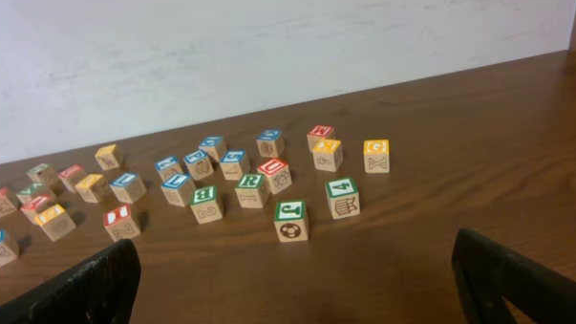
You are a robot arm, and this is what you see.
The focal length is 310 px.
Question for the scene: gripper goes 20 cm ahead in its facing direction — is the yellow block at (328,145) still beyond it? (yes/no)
yes
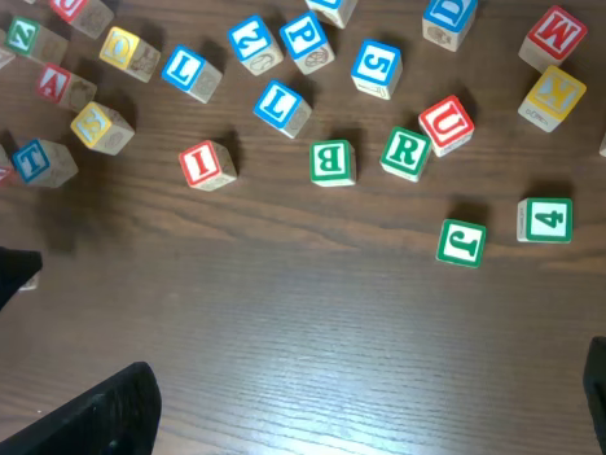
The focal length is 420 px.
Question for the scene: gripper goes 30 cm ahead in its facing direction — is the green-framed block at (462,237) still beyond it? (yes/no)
no
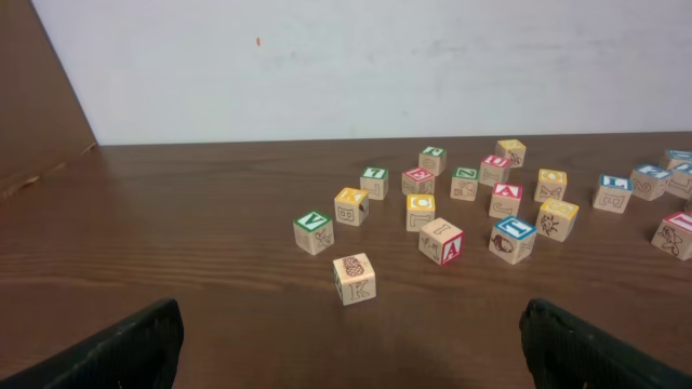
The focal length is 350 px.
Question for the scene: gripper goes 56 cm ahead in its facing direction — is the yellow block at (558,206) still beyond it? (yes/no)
no
